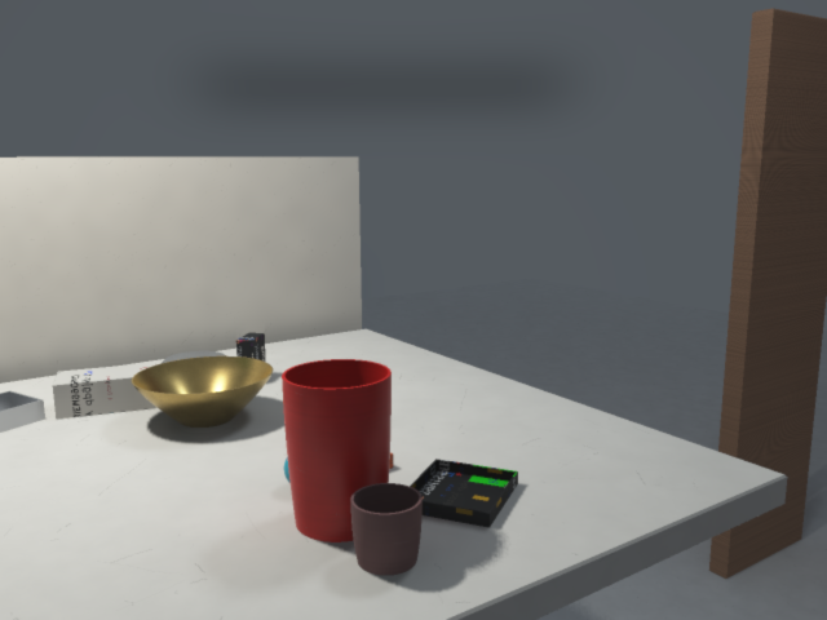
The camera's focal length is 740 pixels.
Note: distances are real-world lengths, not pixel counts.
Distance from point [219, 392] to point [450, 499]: 0.275 m
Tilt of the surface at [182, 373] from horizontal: 51°
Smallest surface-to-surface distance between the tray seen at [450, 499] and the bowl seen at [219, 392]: 0.221 m
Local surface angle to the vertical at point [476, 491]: 90°
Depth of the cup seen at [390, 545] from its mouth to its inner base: 0.043 m
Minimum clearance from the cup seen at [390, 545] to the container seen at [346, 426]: 0.008 m
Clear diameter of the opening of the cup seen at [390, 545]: 0.047 m
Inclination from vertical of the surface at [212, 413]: 44°
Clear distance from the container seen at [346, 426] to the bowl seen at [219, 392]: 0.183 m
